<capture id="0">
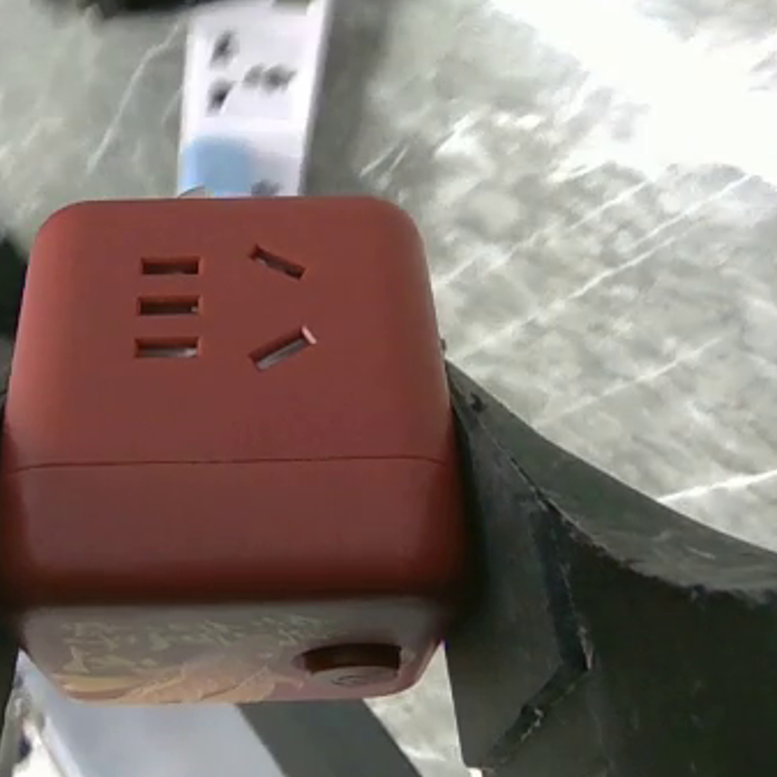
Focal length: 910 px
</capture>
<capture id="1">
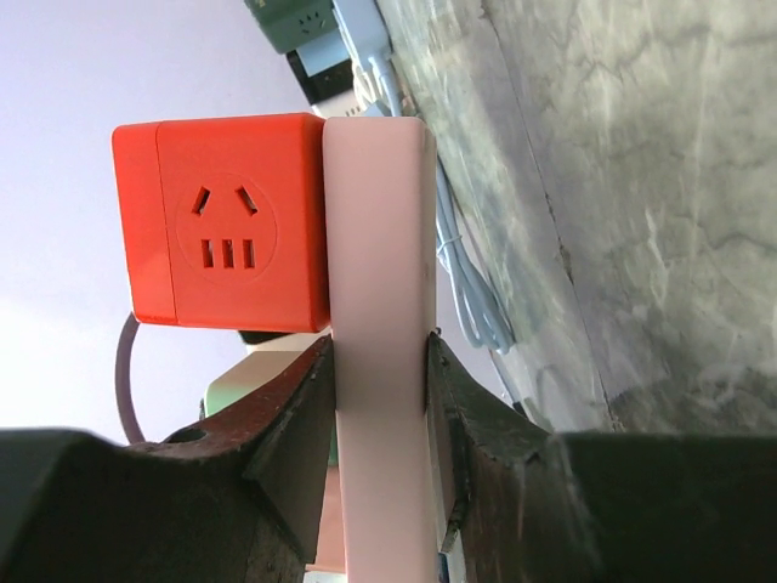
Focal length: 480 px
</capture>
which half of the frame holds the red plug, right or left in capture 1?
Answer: left
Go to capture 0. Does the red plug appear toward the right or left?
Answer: left
